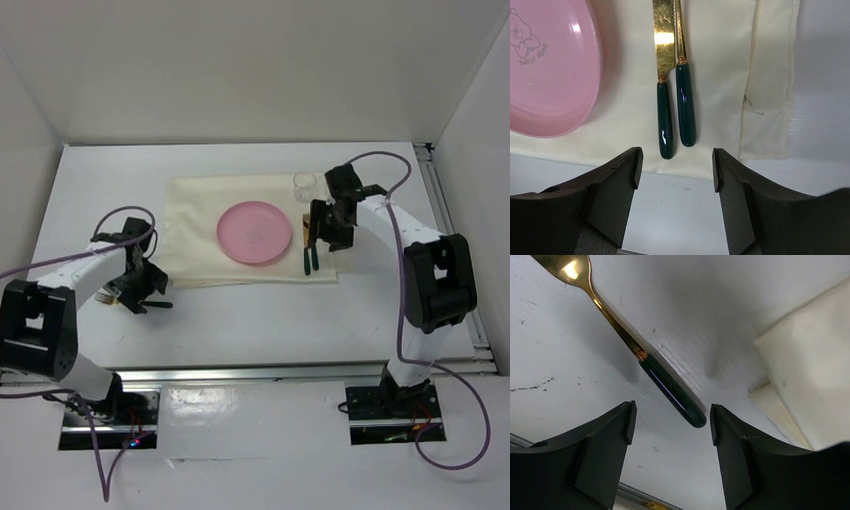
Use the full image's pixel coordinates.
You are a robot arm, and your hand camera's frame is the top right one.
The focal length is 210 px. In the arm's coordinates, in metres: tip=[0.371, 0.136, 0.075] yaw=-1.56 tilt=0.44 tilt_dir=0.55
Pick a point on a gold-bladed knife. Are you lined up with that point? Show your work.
Gold-bladed knife: at (663, 106)
Going straight down, the gripper lands at: (691, 121)
Error right in the image ≈ -0.027 m
Error up in the image ≈ 0.012 m
Image right, in the arm's axes = (cos(yaw), sin(yaw)) = (cos(-1.56), sin(-1.56)) = (0.011, -1.000)
Image up, in the arm's axes = (-sin(yaw), cos(yaw)) = (1.000, 0.011)
Move = error right * image right + error up * image up = -0.027 * (0.011, -1.000) + 0.012 * (1.000, 0.011) = (0.012, 0.027) m
Target = tip + move = (0.371, 0.136) + (0.012, 0.027) = (0.383, 0.163) m
Distance to move = sqrt(0.012^2 + 0.027^2) = 0.030 m
Lined up (within 0.02 m)? 0.030 >= 0.02, so no
